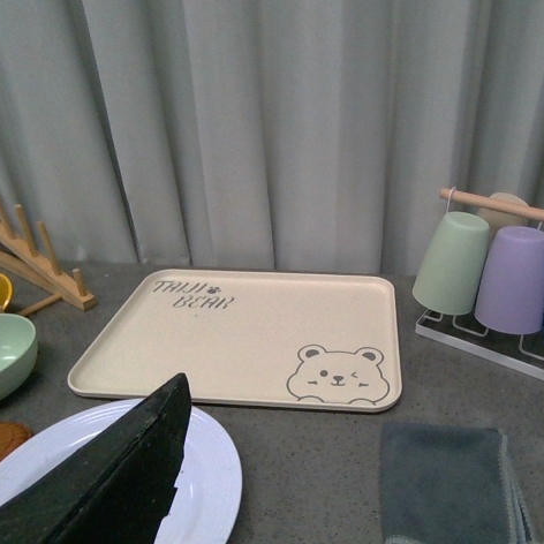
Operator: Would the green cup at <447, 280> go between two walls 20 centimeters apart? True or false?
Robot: True.
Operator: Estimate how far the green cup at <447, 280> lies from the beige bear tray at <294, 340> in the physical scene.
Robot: Approx. 20.8 centimeters.
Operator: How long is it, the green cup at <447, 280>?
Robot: Approx. 12.3 centimeters.
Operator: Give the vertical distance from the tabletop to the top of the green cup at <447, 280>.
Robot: Approx. 16.2 centimeters.
